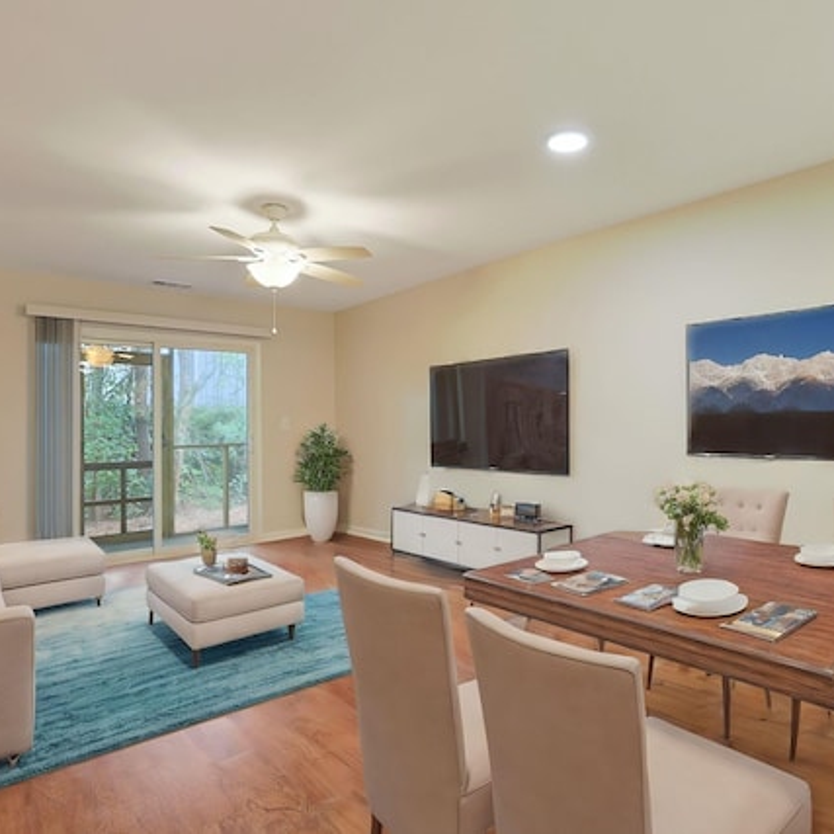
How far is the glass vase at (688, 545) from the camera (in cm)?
202.3
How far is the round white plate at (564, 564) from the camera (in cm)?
204.5
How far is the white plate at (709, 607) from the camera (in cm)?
156.8
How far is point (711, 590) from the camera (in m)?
1.678
